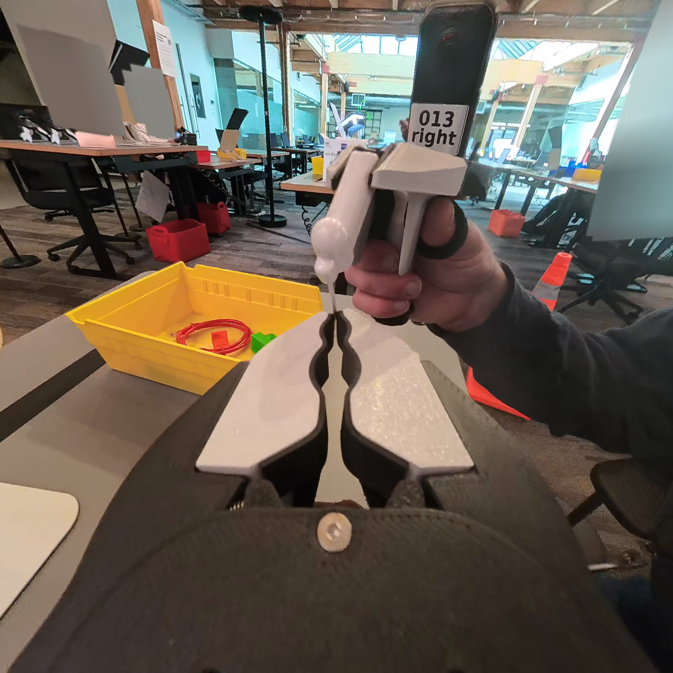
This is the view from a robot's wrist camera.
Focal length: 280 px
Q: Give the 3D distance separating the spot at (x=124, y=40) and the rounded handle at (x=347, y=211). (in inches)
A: Around 295.8 in.
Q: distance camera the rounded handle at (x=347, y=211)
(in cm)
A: Around 9.9 cm.
